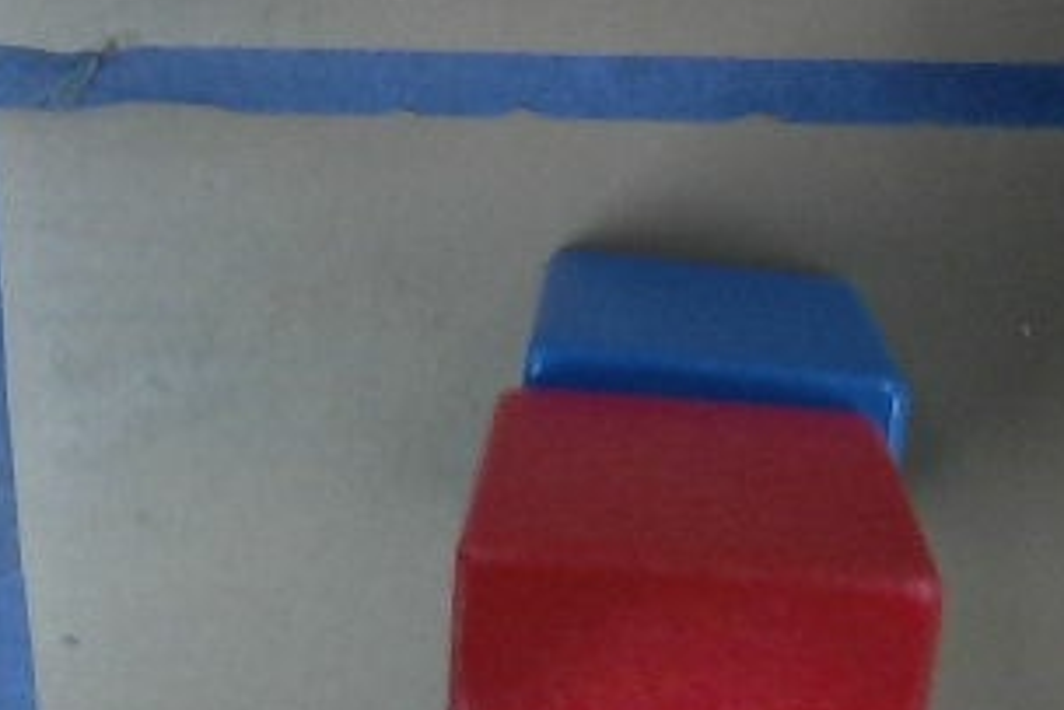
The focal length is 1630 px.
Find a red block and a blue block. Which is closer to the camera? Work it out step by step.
Red block: at (694, 638), depth ≈ 16.7 cm
Blue block: at (624, 323), depth ≈ 22.2 cm
Comparison: 16.7 < 22.2
Closer: red block
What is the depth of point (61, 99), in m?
0.247
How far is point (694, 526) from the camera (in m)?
0.174
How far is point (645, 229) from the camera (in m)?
0.252
